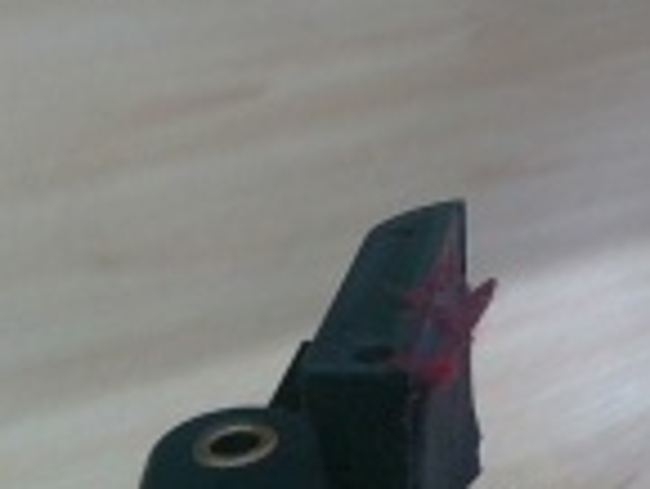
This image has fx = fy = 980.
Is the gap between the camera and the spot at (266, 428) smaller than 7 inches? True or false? true
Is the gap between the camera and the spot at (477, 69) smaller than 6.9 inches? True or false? false
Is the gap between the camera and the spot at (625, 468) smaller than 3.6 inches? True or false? false
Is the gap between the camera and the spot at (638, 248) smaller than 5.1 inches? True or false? false
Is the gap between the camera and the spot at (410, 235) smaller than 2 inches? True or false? false
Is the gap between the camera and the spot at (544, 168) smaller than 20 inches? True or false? true
